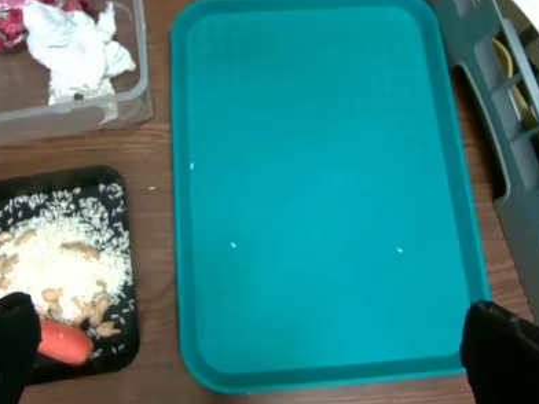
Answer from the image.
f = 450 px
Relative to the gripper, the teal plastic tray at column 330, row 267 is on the right.
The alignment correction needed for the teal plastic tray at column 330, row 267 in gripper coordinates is 8.0 centimeters right and 22.3 centimeters down.
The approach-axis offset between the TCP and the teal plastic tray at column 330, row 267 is 28.5 centimeters.
